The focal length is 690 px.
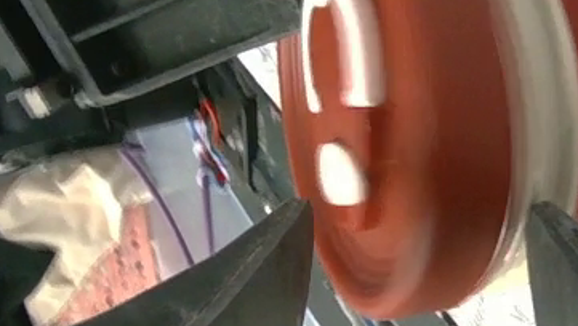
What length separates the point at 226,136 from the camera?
515mm

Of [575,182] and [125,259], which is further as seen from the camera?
[125,259]

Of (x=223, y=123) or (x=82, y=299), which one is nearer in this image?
(x=223, y=123)

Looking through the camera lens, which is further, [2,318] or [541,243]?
[2,318]

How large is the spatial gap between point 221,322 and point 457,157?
0.065m

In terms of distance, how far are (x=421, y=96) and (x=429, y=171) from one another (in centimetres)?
1.5

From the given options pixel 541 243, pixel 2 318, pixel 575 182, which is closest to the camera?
pixel 541 243

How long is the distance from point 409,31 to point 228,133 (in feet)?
1.246

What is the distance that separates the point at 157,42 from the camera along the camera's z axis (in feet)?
0.768

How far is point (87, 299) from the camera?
3.274 feet

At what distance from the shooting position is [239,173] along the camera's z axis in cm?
51.6

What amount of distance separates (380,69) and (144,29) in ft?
0.366

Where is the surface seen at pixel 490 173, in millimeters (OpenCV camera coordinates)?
(40, 2, 134)

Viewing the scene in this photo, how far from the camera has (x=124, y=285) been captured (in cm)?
102.1

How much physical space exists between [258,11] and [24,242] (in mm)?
768

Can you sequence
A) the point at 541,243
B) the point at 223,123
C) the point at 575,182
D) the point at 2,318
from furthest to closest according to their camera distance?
1. the point at 2,318
2. the point at 223,123
3. the point at 575,182
4. the point at 541,243

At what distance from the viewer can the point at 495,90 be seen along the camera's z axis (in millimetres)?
131

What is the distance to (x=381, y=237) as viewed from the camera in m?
0.157

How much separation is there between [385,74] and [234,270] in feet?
0.192

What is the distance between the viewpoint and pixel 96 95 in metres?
0.239

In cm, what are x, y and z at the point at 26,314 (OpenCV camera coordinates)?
(-31.9, 18.7, 95.0)

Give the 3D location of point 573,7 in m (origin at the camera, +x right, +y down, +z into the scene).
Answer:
(0.058, -0.032, 0.133)

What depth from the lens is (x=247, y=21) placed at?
8.57 inches
